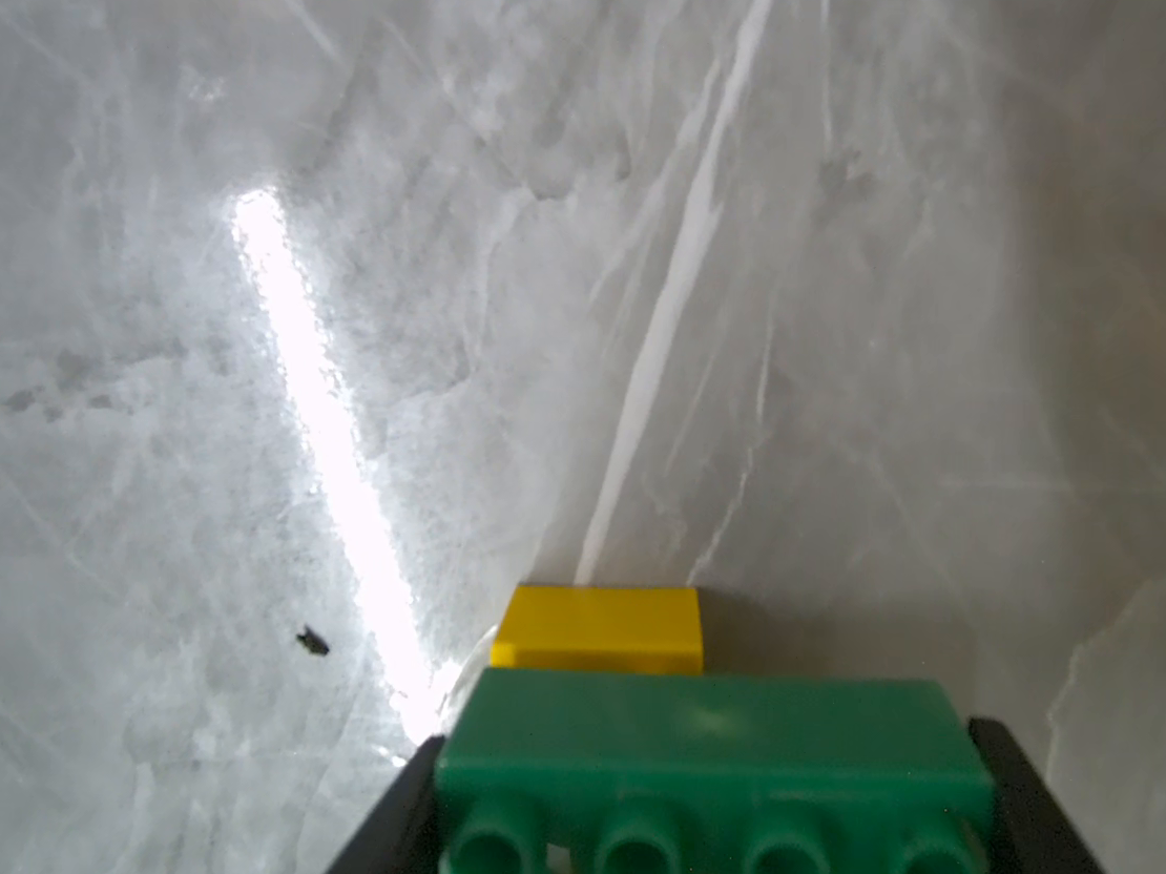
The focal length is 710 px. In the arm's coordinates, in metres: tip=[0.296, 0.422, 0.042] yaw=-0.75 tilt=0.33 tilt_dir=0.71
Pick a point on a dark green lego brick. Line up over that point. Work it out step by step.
Dark green lego brick: at (709, 722)
Spot straight below the gripper: (668, 780)
Gap right in the picture ≈ 0.004 m
Gap up in the picture ≈ 0.013 m
Picture right, in the arm's axes = (cos(yaw), sin(yaw)) = (cos(-0.75), sin(-0.75)) = (0.732, -0.682)
Picture up, in the arm's axes = (-sin(yaw), cos(yaw)) = (0.682, 0.732)
Move = gap right × picture right + gap up × picture up = 0.004 × (0.732, -0.682) + 0.013 × (0.682, 0.732) = (0.012, 0.007) m
New position = tip + move = (0.296, 0.422) + (0.012, 0.007) = (0.308, 0.429) m
Length of the move = √(0.012² + 0.007²) = 0.014 m
Lined up before the move (within 0.02 m)? 0.014 < 0.02, so yes
